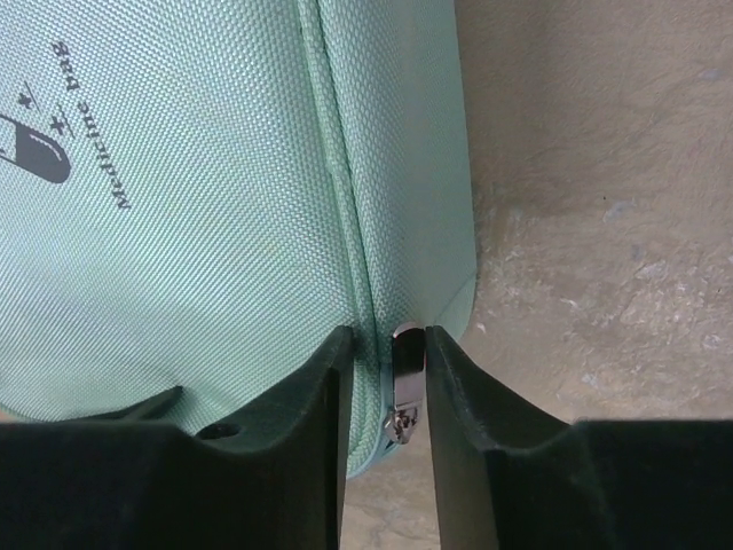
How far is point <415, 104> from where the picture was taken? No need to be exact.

around 14 centimeters

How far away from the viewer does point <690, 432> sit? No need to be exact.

around 3 centimeters

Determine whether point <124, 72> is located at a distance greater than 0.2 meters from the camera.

no

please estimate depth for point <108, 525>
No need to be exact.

around 3 centimeters

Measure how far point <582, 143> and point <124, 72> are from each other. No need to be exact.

around 15 centimeters

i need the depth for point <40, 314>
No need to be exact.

around 21 centimeters

